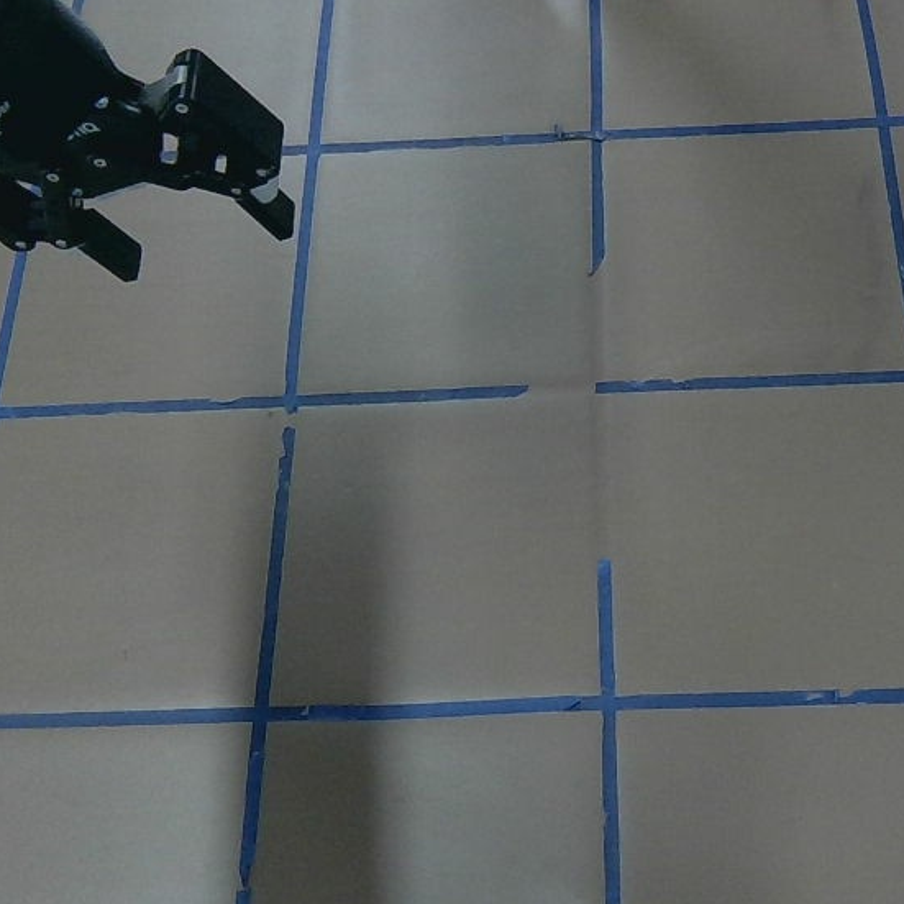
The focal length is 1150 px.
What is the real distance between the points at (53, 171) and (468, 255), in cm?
47.2
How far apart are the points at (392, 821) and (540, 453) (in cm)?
27.8
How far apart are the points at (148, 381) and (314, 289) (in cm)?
14.8
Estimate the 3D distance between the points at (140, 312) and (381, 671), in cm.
36.9
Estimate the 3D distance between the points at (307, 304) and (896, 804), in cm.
57.8
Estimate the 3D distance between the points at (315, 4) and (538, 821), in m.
0.744
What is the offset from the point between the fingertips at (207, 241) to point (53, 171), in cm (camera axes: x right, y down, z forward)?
-4.0, -1.9, -8.1
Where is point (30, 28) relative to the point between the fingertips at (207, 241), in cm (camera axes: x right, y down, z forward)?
-2.1, -6.0, -14.2
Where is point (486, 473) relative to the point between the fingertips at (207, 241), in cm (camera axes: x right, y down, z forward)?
11.6, 13.3, 29.2
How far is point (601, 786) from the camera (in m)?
0.765
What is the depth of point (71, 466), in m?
0.880
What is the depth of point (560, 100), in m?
0.996
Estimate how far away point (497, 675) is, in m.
0.797
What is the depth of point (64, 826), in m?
0.771
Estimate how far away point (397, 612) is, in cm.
82.3
